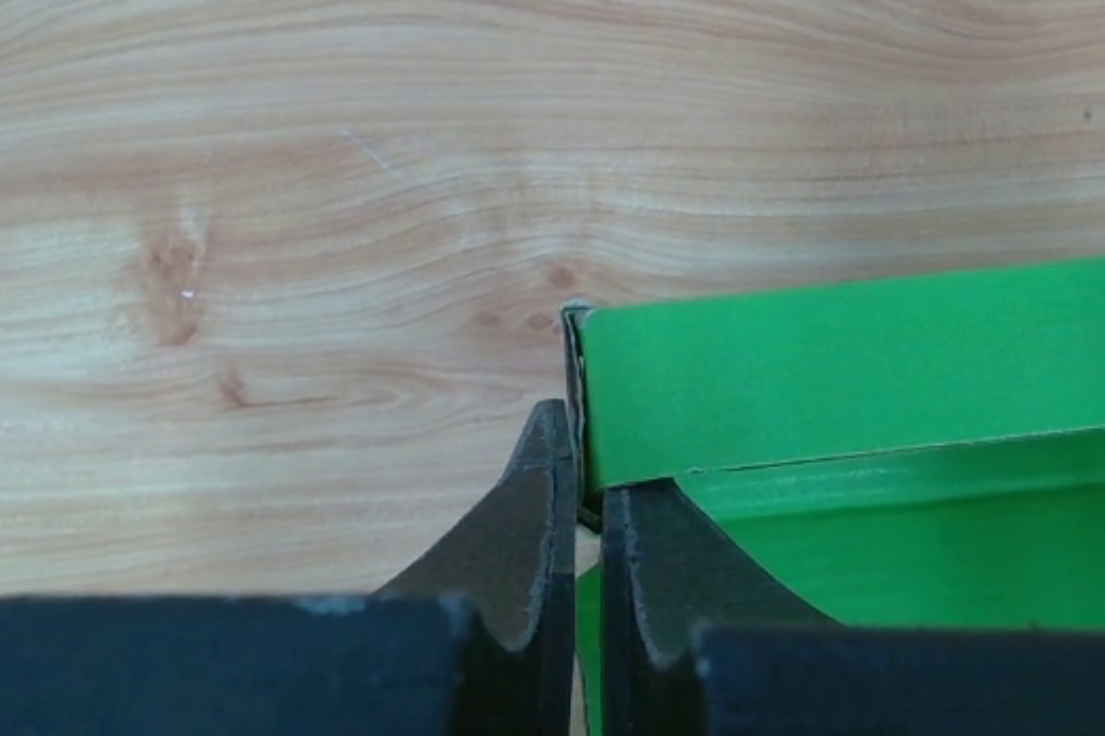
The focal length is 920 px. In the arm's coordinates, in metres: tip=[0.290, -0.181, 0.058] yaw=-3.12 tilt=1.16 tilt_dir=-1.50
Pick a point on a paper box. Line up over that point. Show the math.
Paper box: pixel (1000, 361)
Where the gripper would land: (591, 425)
Offset right in the image: about 0.052 m
Offset up in the image: about 0.001 m
Image right, in the arm's axes = (cos(yaw), sin(yaw)) = (cos(-3.12), sin(-3.12)) = (-1.000, -0.022)
Image up, in the arm's axes = (-sin(yaw), cos(yaw)) = (0.022, -1.000)
Move = offset right * image right + offset up * image up = 0.052 * (-1.000, -0.022) + 0.001 * (0.022, -1.000) = (-0.052, -0.002) m
Goal = tip + move = (0.290, -0.181) + (-0.052, -0.002) = (0.238, -0.183) m
Distance to move = sqrt((-0.052)^2 + (-0.002)^2) = 0.052 m
Lined up before the move (within 0.02 m)? 0.052 >= 0.02, so no
